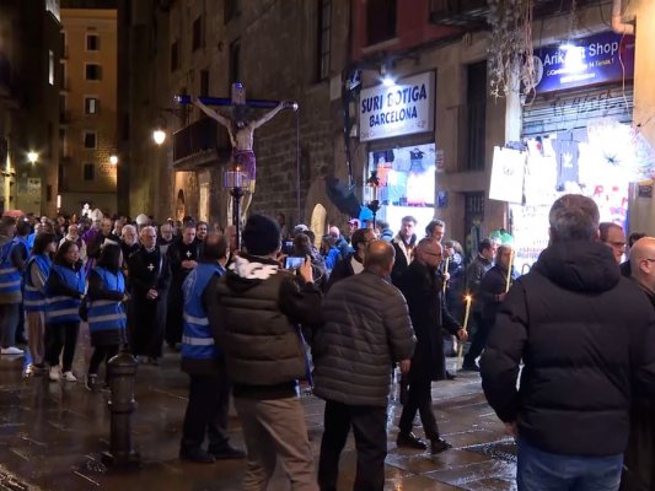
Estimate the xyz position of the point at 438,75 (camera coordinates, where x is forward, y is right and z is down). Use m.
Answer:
(15.69, 1.96, -3.02)

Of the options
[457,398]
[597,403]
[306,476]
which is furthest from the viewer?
[457,398]

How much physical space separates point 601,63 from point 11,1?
3687 cm

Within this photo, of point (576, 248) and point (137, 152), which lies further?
point (137, 152)

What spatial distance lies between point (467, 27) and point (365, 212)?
3.54 metres

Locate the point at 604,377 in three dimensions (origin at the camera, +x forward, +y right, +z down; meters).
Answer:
(3.40, 1.06, 0.51)

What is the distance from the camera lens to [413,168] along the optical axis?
1700cm

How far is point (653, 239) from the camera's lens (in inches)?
171

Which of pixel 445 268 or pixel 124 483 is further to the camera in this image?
pixel 445 268

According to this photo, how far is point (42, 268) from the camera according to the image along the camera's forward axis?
1025 cm

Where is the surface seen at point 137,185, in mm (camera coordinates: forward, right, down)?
(42550, -9170, -2869)

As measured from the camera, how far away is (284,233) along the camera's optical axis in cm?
2171

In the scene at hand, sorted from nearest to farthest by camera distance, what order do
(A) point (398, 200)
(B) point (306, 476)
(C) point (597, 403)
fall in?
(C) point (597, 403), (B) point (306, 476), (A) point (398, 200)

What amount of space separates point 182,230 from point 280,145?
34.2 ft

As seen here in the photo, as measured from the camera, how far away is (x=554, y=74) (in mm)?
13134

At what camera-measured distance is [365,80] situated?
17920 mm

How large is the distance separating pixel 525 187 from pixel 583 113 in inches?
67.6

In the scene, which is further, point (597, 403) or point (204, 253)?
point (204, 253)

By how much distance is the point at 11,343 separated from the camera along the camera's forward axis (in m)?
12.0

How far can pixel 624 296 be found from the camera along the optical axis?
11.3 feet

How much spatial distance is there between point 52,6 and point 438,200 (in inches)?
1550

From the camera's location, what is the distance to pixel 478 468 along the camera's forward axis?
6693 millimetres

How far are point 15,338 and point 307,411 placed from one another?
5770mm
